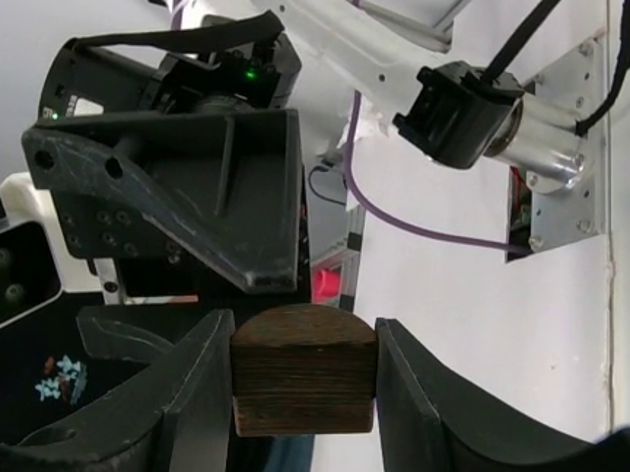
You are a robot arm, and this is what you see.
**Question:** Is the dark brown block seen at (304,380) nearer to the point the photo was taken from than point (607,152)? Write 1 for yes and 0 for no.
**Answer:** 1

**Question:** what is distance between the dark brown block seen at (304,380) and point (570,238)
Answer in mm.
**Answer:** approximately 440 mm

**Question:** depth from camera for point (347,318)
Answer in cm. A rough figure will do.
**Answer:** approximately 14 cm

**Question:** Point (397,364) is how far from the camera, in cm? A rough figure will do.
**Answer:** approximately 11 cm

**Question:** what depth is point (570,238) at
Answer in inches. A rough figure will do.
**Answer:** approximately 20 in

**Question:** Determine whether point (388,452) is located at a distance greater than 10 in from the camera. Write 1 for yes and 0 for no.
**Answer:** 0

